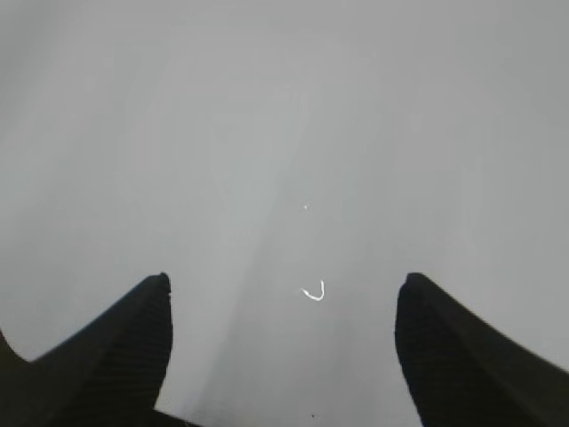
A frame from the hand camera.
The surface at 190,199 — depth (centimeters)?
35.5cm

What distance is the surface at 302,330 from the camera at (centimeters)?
31.6cm

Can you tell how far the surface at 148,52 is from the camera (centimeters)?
41.4cm

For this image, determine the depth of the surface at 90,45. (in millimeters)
414mm

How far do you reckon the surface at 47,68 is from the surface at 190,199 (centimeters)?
18.9cm

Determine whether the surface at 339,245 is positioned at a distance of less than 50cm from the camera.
yes

